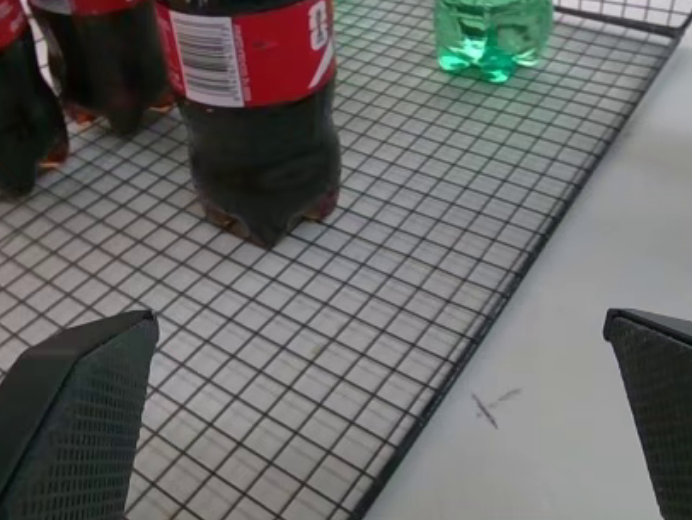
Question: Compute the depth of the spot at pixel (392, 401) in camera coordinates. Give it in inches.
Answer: 8.7 in

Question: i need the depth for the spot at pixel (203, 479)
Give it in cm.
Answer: 20.3 cm

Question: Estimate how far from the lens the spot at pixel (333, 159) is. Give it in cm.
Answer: 26.5 cm

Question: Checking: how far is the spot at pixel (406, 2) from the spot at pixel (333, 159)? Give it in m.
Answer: 0.220 m

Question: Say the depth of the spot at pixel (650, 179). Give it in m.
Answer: 0.298 m

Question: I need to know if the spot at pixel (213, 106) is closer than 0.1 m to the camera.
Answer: no

